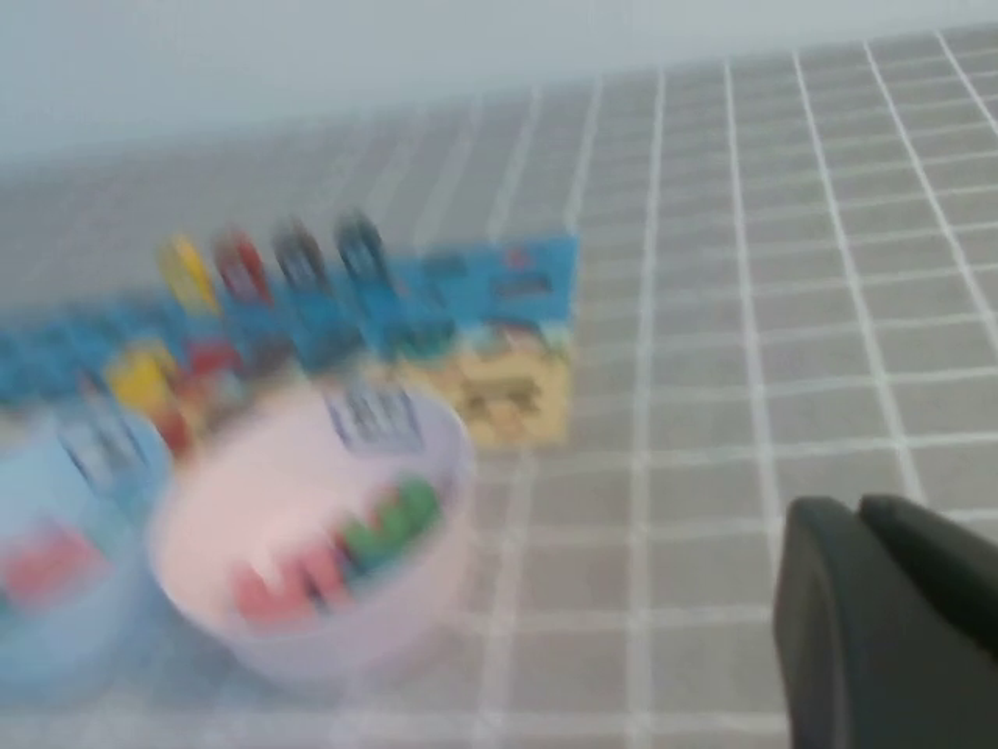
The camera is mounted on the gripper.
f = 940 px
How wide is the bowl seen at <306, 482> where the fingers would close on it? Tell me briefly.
My estimate is 4.6 inches.
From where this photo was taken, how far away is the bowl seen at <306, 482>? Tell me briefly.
Its depth is about 15.6 inches.
